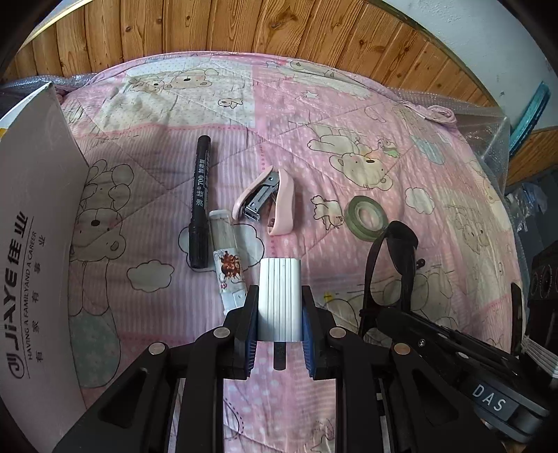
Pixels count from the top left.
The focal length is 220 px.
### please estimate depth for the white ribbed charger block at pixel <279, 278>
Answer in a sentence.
The white ribbed charger block at pixel <279, 278> has a depth from the camera of 10.2 cm.

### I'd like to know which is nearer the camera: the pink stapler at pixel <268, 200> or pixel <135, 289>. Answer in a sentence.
Of the pink stapler at pixel <268, 200> and pixel <135, 289>, the shallower in depth is pixel <135, 289>.

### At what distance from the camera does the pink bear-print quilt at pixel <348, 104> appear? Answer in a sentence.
Along the camera's viewing axis, the pink bear-print quilt at pixel <348, 104> is 31.2 cm out.

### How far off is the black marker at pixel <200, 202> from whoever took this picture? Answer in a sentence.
The distance between the lens and the black marker at pixel <200, 202> is 16.1 cm.

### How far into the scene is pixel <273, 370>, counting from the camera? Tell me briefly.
Pixel <273, 370> is at a depth of 13.1 cm.

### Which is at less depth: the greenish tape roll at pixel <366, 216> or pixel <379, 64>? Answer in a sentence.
Looking at the greenish tape roll at pixel <366, 216> and pixel <379, 64>, what sits nearer the lens is the greenish tape roll at pixel <366, 216>.

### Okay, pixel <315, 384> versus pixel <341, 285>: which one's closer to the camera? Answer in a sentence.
Checking pixel <315, 384> against pixel <341, 285>, the one with less depth is pixel <315, 384>.

